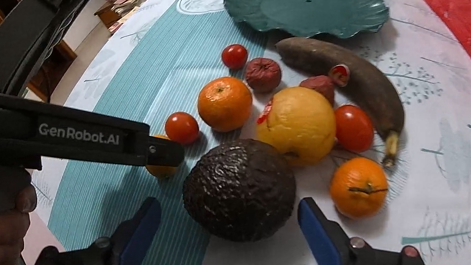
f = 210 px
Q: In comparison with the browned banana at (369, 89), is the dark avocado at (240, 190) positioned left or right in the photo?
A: left
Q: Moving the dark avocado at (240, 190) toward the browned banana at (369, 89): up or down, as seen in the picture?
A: up
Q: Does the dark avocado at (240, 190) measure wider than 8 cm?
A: no
